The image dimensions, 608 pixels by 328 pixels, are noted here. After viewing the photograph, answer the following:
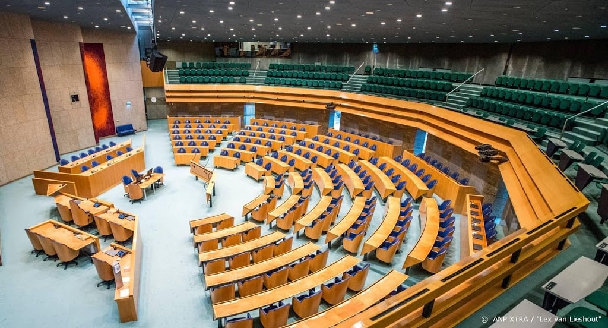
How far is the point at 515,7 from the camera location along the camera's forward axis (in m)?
6.20

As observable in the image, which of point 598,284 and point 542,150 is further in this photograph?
point 542,150

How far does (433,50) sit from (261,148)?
11.2m

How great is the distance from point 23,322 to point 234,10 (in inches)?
332

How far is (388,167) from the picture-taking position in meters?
11.5

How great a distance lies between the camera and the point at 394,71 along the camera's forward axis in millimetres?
16922

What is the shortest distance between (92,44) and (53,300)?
1327cm

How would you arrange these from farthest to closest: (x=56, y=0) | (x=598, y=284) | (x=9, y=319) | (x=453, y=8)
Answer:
(x=56, y=0)
(x=453, y=8)
(x=9, y=319)
(x=598, y=284)

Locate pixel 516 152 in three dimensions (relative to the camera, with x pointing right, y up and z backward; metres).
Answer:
(5.05, 0.27, -7.38)

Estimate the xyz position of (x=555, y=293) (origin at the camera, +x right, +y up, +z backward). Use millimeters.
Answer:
(2306, -1190, -2854)

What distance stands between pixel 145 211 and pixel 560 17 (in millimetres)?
11513

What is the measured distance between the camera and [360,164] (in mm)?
11641

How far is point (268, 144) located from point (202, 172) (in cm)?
430

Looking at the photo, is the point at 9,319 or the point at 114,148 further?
the point at 114,148

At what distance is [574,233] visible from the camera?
180 inches

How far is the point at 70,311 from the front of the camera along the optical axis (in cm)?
539

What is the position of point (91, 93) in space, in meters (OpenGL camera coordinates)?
(-10.11, 3.34, -14.77)

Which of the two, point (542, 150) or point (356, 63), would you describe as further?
point (356, 63)

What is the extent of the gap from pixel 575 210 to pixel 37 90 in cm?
1516

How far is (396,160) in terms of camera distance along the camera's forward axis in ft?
39.5

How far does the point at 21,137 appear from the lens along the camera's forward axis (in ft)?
35.1

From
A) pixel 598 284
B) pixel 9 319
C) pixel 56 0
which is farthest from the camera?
pixel 56 0

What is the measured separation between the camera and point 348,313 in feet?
14.2
